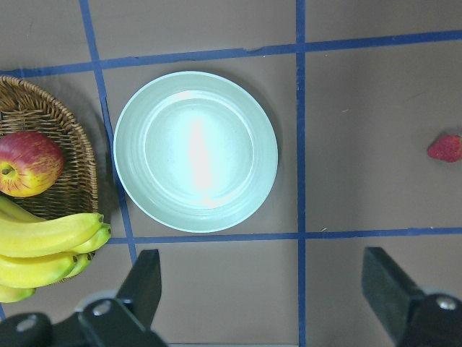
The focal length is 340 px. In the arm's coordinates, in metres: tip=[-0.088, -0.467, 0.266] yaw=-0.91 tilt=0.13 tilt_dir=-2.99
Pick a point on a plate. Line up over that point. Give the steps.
Plate: pixel (196, 146)
Going straight down, the gripper lands at: (263, 139)
Offset right in the picture ≈ -0.082 m
Offset up in the picture ≈ -0.011 m
Picture right, in the arm's axes = (cos(yaw), sin(yaw)) = (cos(-0.91), sin(-0.91)) = (0.614, -0.790)
Picture up, in the arm's axes = (-sin(yaw), cos(yaw)) = (0.790, 0.614)
Move = offset right * picture right + offset up * picture up = -0.082 * (0.614, -0.790) + (-0.011) * (0.790, 0.614) = (-0.059, 0.058) m
Target = tip + move = (-0.088, -0.467) + (-0.059, 0.058) = (-0.147, -0.409) m
Distance to move = sqrt((-0.059)^2 + 0.058^2) = 0.083 m
Already lined up (within 0.02 m)? 0.083 >= 0.02, so no
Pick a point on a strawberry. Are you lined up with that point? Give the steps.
Strawberry: pixel (446, 148)
Going straight down, the gripper lands at: (263, 139)
Offset right in the picture ≈ 0.204 m
Offset up in the picture ≈ -0.011 m
Picture right, in the arm's axes = (cos(yaw), sin(yaw)) = (cos(-0.91), sin(-0.91)) = (0.614, -0.790)
Picture up, in the arm's axes = (-sin(yaw), cos(yaw)) = (0.790, 0.614)
Move = offset right * picture right + offset up * picture up = 0.204 * (0.614, -0.790) + (-0.011) * (0.790, 0.614) = (0.117, -0.168) m
Target = tip + move = (-0.088, -0.467) + (0.117, -0.168) = (0.029, -0.635) m
Distance to move = sqrt(0.117^2 + (-0.168)^2) = 0.205 m
Lined up (within 0.02 m)? 0.205 >= 0.02, so no
